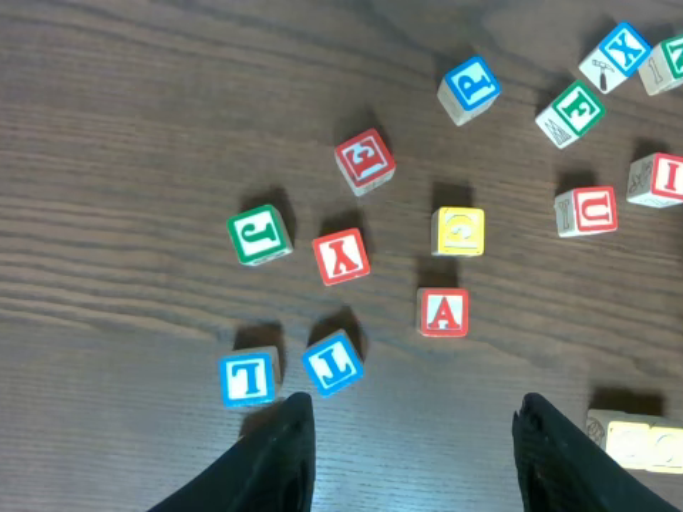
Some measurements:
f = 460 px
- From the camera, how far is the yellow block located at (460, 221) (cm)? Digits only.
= 30.1
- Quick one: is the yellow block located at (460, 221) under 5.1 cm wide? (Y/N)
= Y
